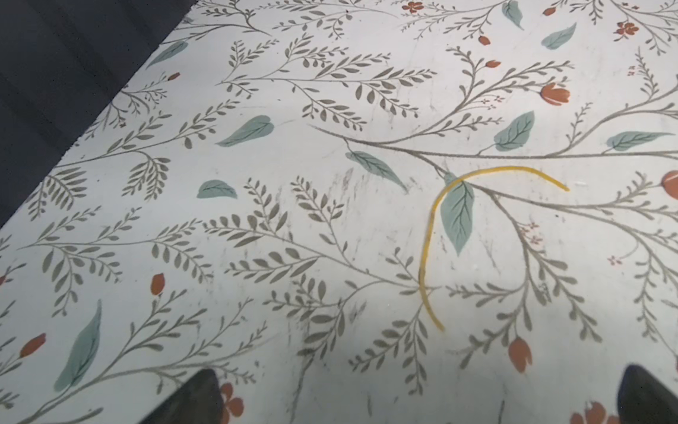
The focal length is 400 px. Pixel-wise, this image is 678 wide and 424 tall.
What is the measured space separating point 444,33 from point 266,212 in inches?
6.19

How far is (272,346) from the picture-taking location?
0.555 feet

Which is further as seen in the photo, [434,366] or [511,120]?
[511,120]

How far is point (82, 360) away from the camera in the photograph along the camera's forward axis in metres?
0.190

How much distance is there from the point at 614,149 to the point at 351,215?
0.424ft

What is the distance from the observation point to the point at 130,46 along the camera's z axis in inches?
14.04

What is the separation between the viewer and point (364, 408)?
147 millimetres

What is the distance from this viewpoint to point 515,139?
0.614ft

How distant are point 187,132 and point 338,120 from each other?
92mm

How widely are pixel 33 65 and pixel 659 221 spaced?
0.376 meters

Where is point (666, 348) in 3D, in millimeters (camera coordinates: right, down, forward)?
(113, 45, 125)

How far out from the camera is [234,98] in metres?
0.261

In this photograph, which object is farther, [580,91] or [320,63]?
[320,63]

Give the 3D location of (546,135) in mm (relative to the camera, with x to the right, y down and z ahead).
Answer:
(105, -36, 184)

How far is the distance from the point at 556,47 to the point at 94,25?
33.5 cm

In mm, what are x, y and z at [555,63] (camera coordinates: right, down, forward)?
(127, -81, 209)

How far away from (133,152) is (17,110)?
97 millimetres

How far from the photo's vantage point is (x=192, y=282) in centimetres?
19.6

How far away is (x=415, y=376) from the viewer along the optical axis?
0.147 m

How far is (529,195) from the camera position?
0.169m

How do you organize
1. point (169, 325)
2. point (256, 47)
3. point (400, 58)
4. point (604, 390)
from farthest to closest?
point (256, 47), point (400, 58), point (169, 325), point (604, 390)

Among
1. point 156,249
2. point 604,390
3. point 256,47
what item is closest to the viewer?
point 604,390

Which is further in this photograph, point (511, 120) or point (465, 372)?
point (511, 120)
